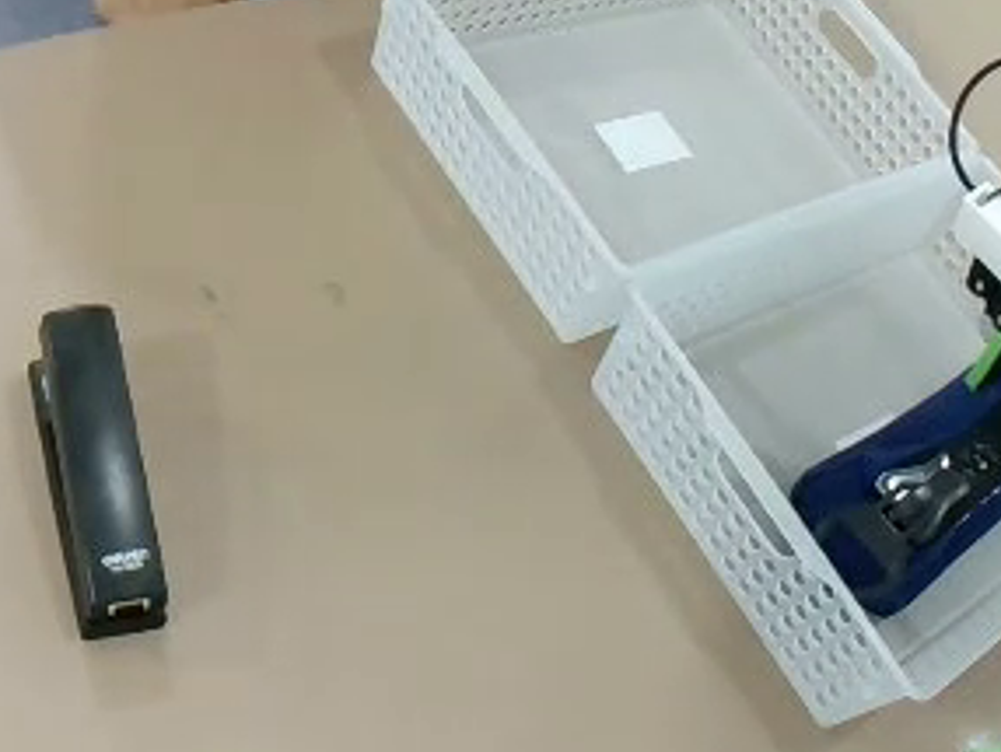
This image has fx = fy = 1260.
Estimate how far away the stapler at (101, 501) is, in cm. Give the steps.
Actual size: about 12.1 cm
Opposite edges: (64, 308), (127, 634)
Size in the image = sqrt((127 - 64)^2 + (634 - 308)^2) = 332 px
Depth = focal length * actual size / size in the image = 1260 * 12.1 / 332 = 45.9 cm
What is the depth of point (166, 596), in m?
0.43
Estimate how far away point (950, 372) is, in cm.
69.0
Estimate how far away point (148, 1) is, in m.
0.67
